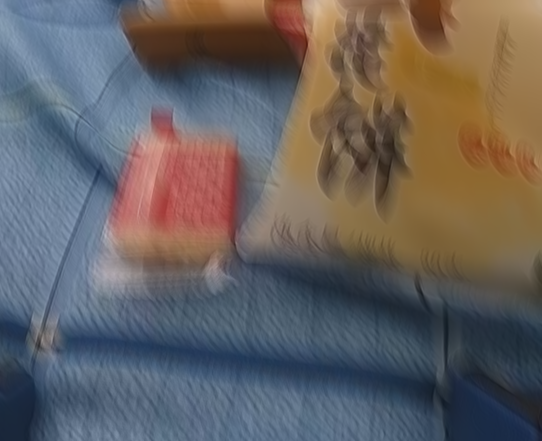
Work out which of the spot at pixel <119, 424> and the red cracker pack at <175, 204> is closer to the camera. the spot at pixel <119, 424>
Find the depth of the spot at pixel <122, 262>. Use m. 0.170 m
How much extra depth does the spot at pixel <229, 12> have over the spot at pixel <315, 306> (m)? 0.093 m
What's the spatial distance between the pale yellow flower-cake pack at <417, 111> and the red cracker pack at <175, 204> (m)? 0.075 m
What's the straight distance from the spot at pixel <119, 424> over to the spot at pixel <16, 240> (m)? 0.074 m
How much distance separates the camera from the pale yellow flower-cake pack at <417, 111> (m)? 0.170 m
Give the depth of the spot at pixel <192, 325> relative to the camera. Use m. 0.160 m
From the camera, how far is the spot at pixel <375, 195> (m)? 0.166 m
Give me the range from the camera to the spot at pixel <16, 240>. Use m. 0.181 m
